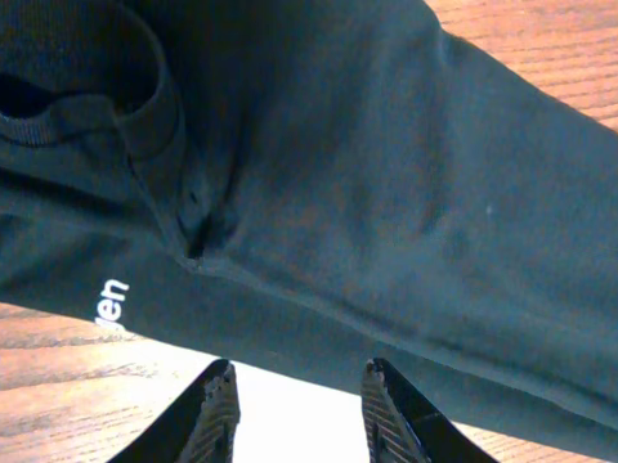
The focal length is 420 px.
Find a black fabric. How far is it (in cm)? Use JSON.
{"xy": [290, 192], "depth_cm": 18.0}
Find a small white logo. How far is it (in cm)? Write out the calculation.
Location: (110, 309)
Endpoints: (109, 329), (114, 279)
Apparent span = √((114 - 109)² + (329 - 279)²) = 50 px
Real span ≈ 2.1 cm
Depth = focal length × real span / apparent span = 420 × 2.1 / 50 = 17.6 cm
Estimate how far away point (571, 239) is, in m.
0.210
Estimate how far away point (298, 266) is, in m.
0.183
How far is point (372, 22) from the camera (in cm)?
18.3
